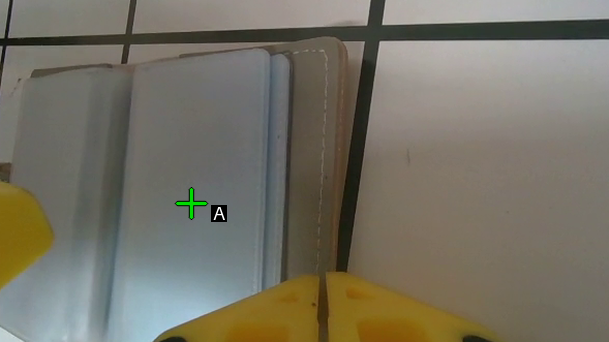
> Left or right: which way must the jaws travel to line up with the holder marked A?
left
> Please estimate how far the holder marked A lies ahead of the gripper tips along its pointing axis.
about 1.0 in
